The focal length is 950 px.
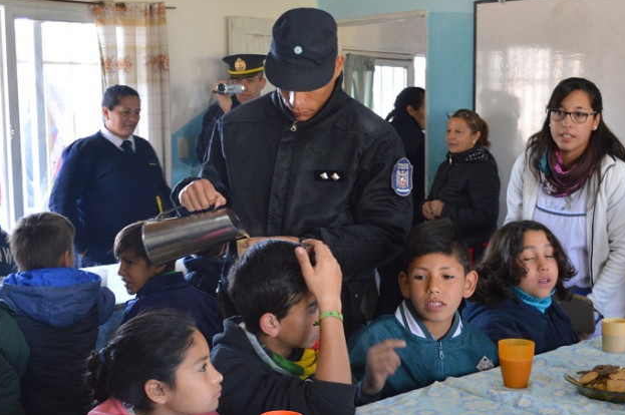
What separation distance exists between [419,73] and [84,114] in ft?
6.21

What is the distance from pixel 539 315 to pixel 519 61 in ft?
8.61

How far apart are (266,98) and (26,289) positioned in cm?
89

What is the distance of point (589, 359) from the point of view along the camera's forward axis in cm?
235

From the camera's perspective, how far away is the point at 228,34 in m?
5.74

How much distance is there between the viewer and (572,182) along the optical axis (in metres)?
3.19

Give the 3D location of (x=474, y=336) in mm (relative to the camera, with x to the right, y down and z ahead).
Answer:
(402, 321, 2354)

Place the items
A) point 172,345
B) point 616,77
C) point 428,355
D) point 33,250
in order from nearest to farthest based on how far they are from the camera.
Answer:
point 172,345 → point 428,355 → point 33,250 → point 616,77

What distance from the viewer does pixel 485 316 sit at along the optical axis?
258 centimetres

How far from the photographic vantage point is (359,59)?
5765 millimetres

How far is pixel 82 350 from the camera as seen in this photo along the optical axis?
2.83 m

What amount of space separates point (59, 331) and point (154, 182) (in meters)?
2.18

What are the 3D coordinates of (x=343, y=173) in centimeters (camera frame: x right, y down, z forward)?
(8, -9, 249)

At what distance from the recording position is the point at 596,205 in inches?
123

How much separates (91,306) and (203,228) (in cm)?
74

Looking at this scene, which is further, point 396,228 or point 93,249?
point 93,249

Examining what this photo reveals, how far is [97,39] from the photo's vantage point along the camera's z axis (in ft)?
16.9

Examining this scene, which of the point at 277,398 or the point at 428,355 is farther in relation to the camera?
the point at 428,355

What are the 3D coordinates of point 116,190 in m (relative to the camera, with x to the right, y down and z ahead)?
(-0.98, -0.08, 4.72)

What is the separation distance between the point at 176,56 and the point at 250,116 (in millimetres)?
3071

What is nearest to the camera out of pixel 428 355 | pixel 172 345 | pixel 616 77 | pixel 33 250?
pixel 172 345

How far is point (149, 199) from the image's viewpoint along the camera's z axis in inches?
191

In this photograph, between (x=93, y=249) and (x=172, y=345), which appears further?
(x=93, y=249)
